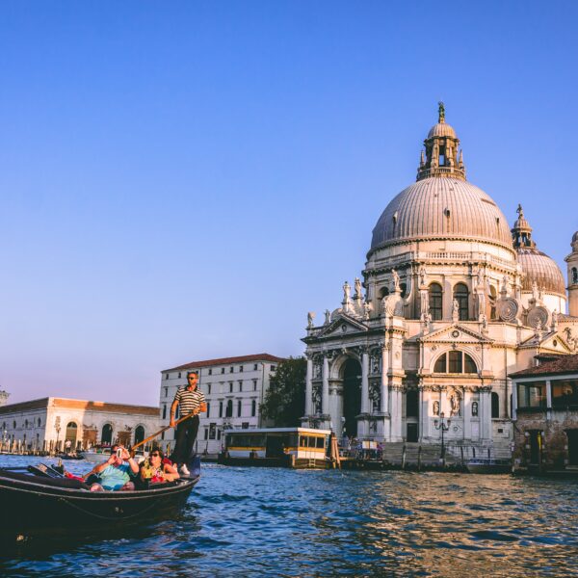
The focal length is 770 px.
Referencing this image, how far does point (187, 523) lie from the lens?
15234mm

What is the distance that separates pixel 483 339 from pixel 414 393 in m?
6.18

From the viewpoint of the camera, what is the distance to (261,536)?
1405cm

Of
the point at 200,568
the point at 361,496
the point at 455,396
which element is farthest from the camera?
the point at 455,396

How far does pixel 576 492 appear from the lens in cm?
2594

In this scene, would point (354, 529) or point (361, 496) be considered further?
point (361, 496)

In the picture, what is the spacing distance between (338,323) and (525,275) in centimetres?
2194

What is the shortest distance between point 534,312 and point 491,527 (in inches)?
1858

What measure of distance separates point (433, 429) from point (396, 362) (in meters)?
5.33

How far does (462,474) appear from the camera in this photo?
4103 cm

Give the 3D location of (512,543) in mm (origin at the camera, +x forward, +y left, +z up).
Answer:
(13492, -3888, -4442)

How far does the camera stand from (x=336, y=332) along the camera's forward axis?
59.5 metres

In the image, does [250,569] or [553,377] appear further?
[553,377]

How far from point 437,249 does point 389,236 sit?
4.59 metres

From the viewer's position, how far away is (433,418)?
53.9 m

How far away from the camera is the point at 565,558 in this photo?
1209cm

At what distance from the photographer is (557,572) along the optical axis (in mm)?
10883

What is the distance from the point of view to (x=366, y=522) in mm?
16078

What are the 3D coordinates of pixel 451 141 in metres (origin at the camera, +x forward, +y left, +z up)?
(69.12, -14.50, 13.21)

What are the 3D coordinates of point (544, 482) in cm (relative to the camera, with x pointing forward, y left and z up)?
(3253, -1075, -812)

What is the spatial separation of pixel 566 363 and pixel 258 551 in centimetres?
3227

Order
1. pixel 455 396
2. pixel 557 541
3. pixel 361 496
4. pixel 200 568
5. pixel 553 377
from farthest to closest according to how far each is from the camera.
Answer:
pixel 455 396
pixel 553 377
pixel 361 496
pixel 557 541
pixel 200 568

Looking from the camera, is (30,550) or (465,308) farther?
(465,308)
